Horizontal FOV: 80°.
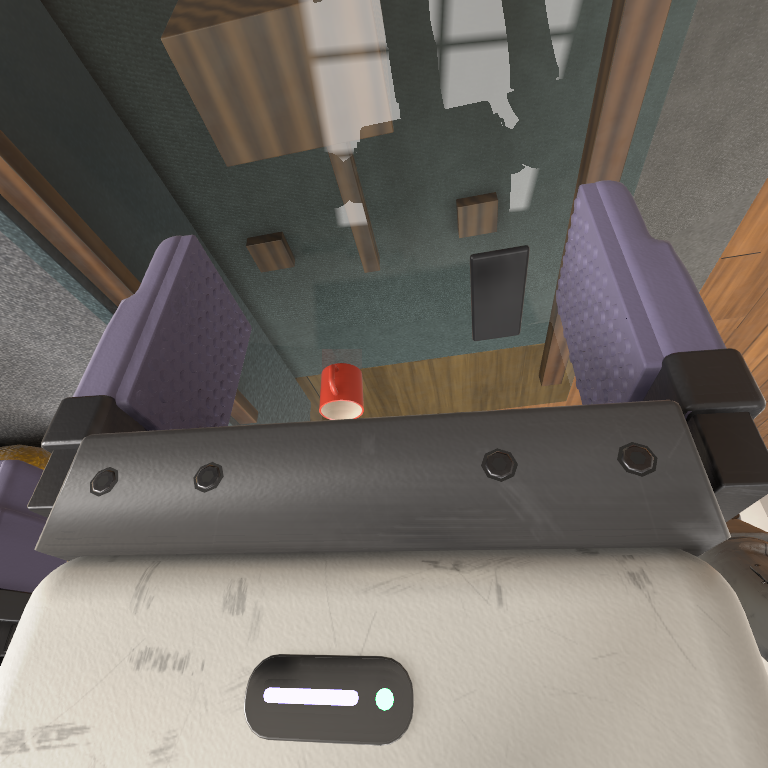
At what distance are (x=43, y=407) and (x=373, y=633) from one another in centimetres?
132.5

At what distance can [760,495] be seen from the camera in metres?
0.07

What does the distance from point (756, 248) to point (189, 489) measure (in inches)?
70.04

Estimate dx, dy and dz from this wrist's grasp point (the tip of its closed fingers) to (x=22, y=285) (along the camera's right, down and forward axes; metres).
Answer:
(-0.598, -0.130, 0.627)

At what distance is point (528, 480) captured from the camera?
6.1cm

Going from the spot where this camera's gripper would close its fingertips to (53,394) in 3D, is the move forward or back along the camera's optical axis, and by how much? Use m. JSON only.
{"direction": "forward", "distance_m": 0.921}

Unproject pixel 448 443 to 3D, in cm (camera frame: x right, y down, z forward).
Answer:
(0.9, 0.9, 6.6)

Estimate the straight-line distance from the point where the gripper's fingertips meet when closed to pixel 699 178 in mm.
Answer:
1359

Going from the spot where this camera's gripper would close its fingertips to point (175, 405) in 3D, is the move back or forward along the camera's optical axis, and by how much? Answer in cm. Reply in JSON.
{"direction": "back", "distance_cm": 2.3}

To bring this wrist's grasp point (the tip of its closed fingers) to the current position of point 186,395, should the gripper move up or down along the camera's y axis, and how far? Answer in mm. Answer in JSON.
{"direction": "down", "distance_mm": 35}

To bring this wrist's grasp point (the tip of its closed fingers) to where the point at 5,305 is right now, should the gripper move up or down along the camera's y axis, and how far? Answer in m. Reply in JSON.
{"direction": "up", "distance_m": 0.104}

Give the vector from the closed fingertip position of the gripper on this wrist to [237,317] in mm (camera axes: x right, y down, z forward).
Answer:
(-46, 12, 12)

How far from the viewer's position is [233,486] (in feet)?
0.22

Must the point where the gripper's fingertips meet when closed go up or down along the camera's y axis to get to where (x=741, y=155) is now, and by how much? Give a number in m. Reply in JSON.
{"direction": "up", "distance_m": 0.510}

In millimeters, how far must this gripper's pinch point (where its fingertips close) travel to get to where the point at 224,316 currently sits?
48

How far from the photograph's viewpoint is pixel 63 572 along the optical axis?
0.214ft

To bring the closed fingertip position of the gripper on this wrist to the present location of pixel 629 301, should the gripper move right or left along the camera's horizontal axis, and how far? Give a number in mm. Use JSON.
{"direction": "right", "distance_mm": 44}

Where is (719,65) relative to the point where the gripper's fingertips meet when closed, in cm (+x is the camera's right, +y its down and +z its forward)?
(67.0, -60.5, 78.6)

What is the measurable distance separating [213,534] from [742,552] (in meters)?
0.52

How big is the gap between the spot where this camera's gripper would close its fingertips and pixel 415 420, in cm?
7.0
